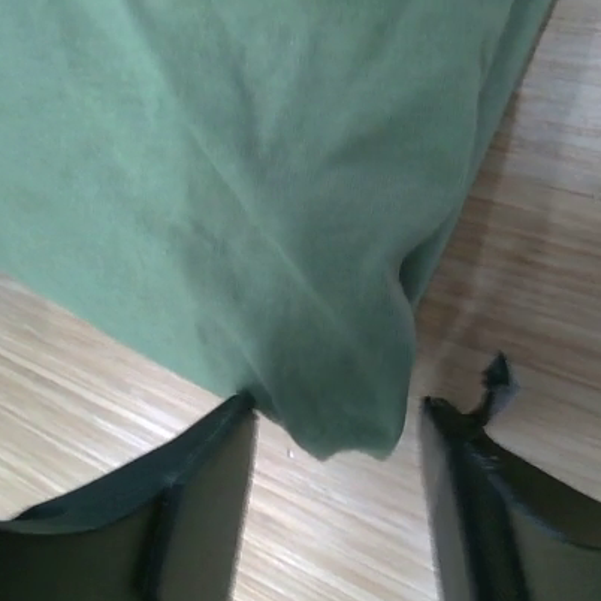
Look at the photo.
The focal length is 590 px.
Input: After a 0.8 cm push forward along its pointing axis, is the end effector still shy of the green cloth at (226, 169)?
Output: yep
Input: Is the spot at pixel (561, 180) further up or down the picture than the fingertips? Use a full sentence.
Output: The spot at pixel (561, 180) is further up in the picture.
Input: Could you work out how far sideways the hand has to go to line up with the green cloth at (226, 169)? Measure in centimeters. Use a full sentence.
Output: The off-center distance of the green cloth at (226, 169) from the gripper centerline is 2 cm left.
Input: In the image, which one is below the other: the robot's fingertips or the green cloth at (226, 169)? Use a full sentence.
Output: In the image, the robot's fingertips are below the green cloth at (226, 169).
